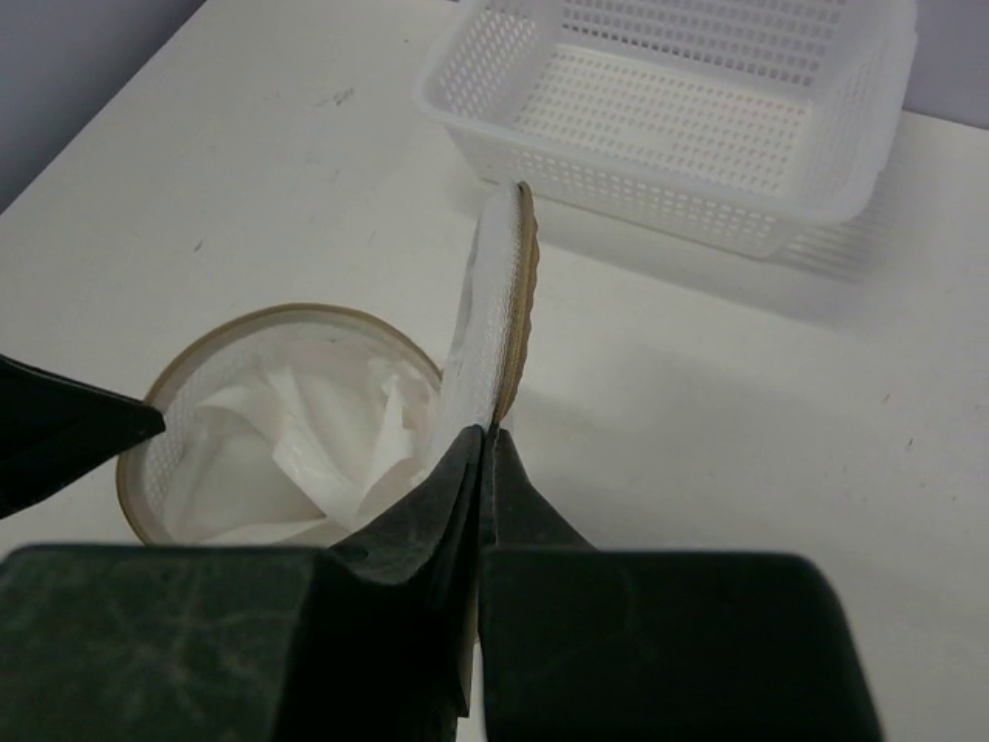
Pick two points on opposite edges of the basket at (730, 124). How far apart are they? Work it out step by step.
Physical span ≈ 32.1 cm
Edge pixels: (447, 128), (895, 128)
Span in the image = 895 − 447 = 448 px
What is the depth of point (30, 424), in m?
0.267
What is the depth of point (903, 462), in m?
0.425
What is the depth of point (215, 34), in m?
0.687
